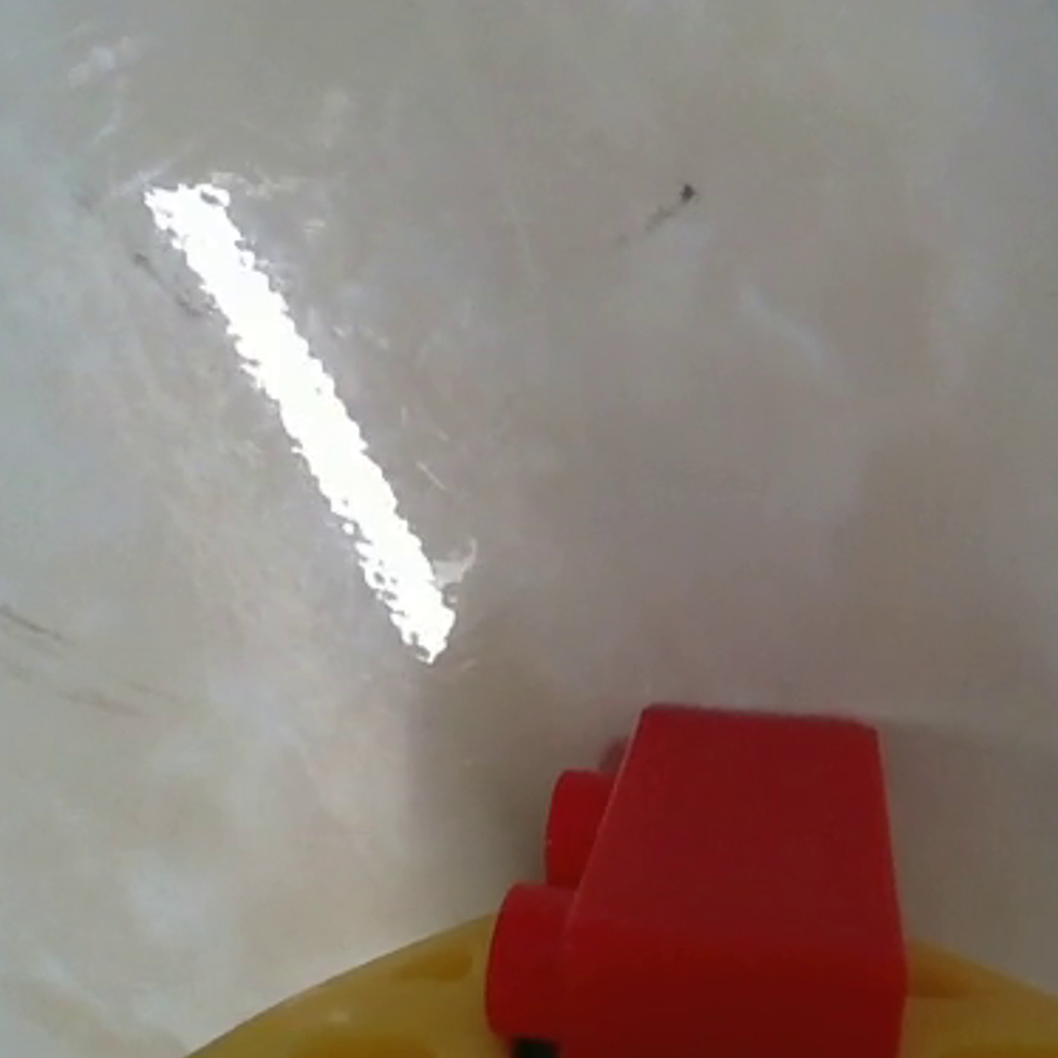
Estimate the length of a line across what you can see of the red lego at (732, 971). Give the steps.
Real size ≈ 2.5 cm
Opposite edges: (487, 971), (903, 971)
Size in the image = 903 − 487 = 416 px
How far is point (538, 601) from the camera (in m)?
0.089
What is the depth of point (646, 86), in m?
0.077
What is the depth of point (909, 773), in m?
0.091
